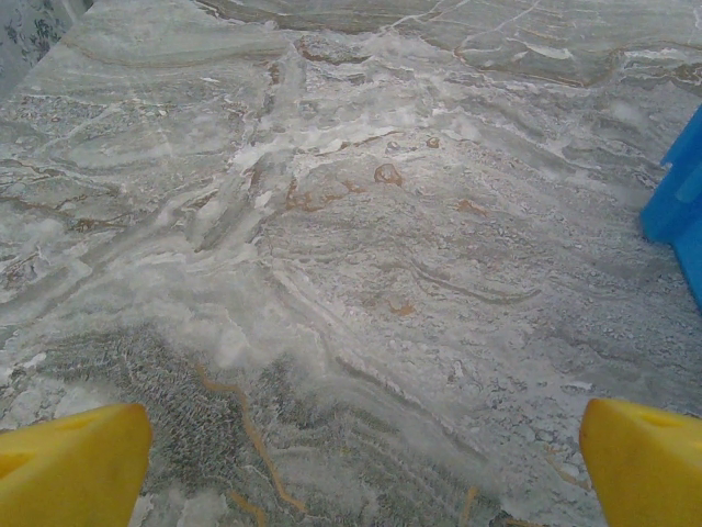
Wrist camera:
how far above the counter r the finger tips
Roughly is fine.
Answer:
5 cm
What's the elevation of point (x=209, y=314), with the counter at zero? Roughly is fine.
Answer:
0 cm
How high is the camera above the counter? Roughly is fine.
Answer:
15 cm
